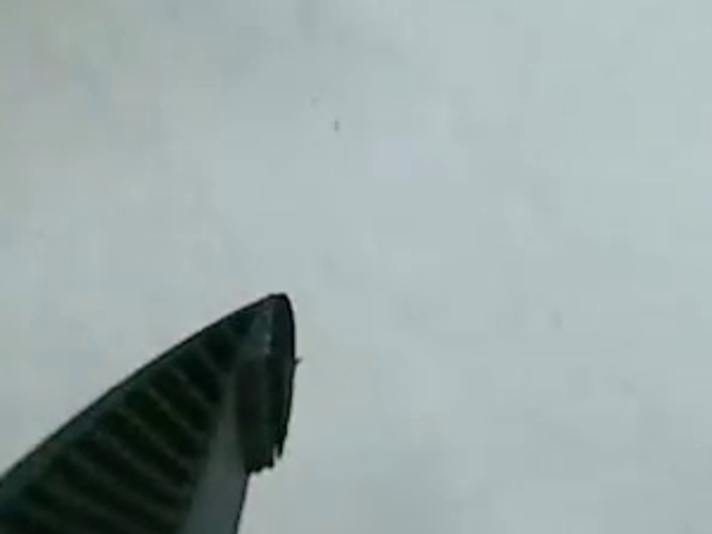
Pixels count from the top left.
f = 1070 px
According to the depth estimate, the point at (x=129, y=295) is 242 mm from the camera.
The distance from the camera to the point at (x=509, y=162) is 226 mm.
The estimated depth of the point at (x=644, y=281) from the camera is 237 mm.
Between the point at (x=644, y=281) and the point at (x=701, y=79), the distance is 46 mm.
